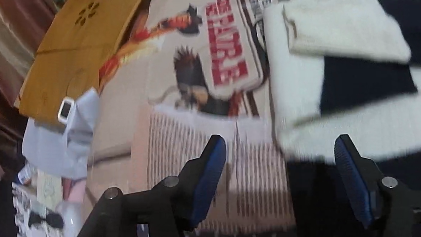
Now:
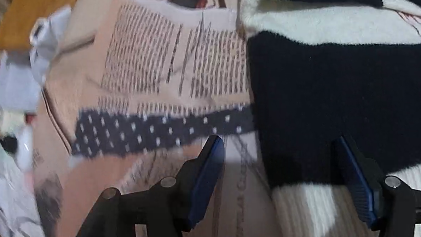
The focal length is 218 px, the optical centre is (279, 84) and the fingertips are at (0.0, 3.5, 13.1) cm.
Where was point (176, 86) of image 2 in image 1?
[223, 206]
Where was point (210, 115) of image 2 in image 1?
[258, 234]
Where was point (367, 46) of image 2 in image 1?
[404, 158]
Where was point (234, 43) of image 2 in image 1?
[273, 159]
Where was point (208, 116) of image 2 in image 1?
[257, 235]
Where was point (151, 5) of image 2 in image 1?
[182, 118]
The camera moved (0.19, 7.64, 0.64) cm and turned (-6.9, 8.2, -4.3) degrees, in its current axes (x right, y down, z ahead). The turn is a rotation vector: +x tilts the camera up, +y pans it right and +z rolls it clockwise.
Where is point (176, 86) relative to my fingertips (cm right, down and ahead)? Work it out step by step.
Same point in image 1: (223, 206)
Lens distortion: too large to triangulate
Estimated depth ≈ 15.4 cm
Right of the camera ≈ -8.0 cm
Down from the camera ≈ 0.2 cm
Offset = (right, down, depth) - fingertips = (-8.0, 0.2, 15.4) - (0.0, 3.5, 13.1) = (-8.0, -3.3, 2.3) cm
If I closed now, would that point be between the fingertips? no
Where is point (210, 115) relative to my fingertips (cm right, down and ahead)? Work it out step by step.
Same point in image 1: (258, 234)
Lens distortion: too large to triangulate
Estimated depth ≈ 14.1 cm
Right of the camera ≈ -4.7 cm
Down from the camera ≈ 2.1 cm
Offset = (right, down, depth) - fingertips = (-4.7, 2.1, 14.1) - (0.0, 3.5, 13.1) = (-4.7, -1.4, 1.0) cm
If I closed now, would that point be between the fingertips? maybe
